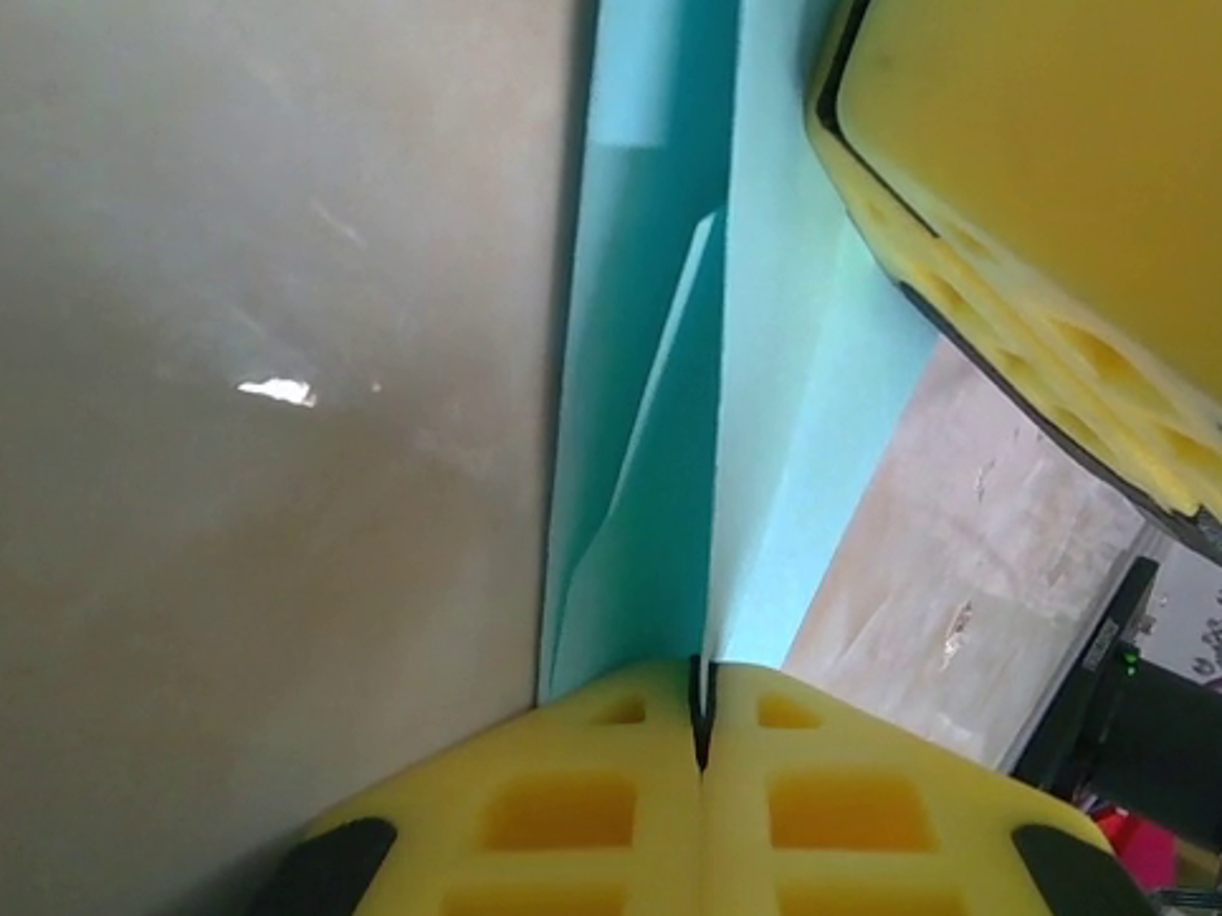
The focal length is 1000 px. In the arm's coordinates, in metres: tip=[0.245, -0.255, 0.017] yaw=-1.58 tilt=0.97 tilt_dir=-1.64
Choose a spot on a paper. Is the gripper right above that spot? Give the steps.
Paper: pixel (659, 244)
Going straight down, the gripper lands at: (647, 685)
Gap right in the image ≈ 0.000 m
Gap up in the image ≈ 0.047 m
Image right, in the arm's axes = (cos(yaw), sin(yaw)) = (cos(-1.58), sin(-1.58)) = (-0.009, -1.000)
Image up, in the arm's axes = (-sin(yaw), cos(yaw)) = (1.000, -0.009)
Move = gap right × image right + gap up × image up = 0.000 × (-0.009, -1.000) + 0.047 × (1.000, -0.009) = (0.047, 0.000) m
Goal = tip + move = (0.245, -0.255) + (0.047, 0.000) = (0.292, -0.255) m
Length of the move = √(0.047² + 0.000²) = 0.047 m
Lined up (within 0.02 m)? 0.047 ≥ 0.02, so no
